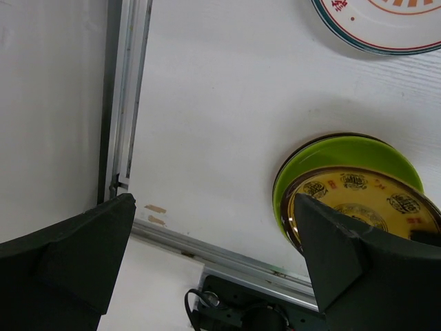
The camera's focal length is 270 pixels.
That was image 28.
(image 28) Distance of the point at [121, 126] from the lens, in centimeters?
38.8 cm
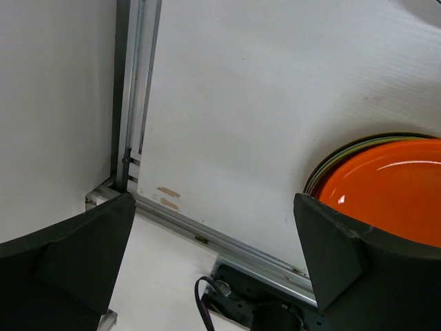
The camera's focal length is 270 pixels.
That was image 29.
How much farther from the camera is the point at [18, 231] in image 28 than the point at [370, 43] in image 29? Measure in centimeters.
11.2 cm
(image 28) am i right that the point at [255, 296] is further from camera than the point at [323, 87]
yes
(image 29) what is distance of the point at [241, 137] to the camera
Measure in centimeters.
27.5 cm
